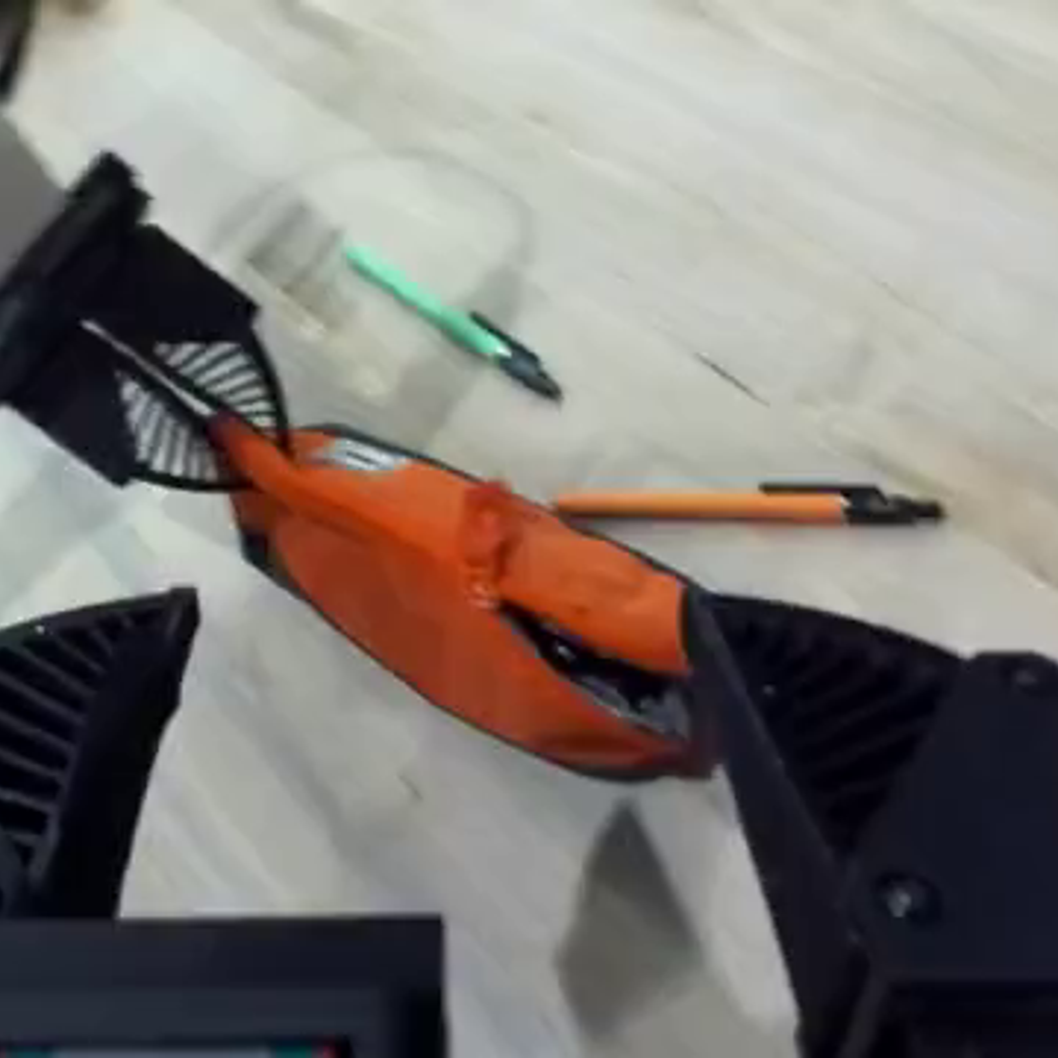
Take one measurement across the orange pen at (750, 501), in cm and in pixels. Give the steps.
True span ~ 14.3 cm
Endpoints: (560, 495), (941, 507)
Span in the image = sqrt((941 - 560)**2 + (507 - 495)**2) = 381 px
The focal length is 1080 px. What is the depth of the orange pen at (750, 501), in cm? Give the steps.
Depth = focal length * true span / span in the image = 1080 * 14.3 / 381 = 40.5 cm
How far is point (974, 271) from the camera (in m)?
0.42
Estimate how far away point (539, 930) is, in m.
0.40
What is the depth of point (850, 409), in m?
0.42
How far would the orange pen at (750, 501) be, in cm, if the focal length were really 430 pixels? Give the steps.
Depth = focal length * true span / span in the image = 430 * 14.3 / 381 = 16.1 cm
